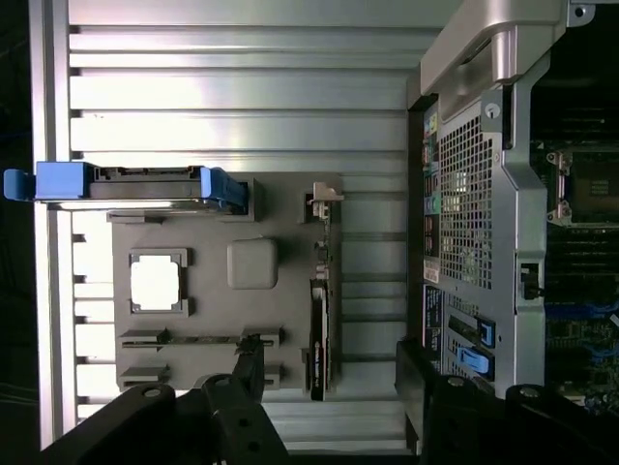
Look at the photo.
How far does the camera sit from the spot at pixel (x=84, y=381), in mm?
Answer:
374 mm.
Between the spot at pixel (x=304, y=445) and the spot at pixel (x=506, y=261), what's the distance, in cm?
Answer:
27.8 cm.
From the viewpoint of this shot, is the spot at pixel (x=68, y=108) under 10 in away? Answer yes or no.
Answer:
No.
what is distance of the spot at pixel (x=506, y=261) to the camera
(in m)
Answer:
0.214 m.
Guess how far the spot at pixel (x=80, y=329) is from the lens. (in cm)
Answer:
37.2 cm.
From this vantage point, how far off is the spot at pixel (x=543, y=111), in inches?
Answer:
13.6 in.
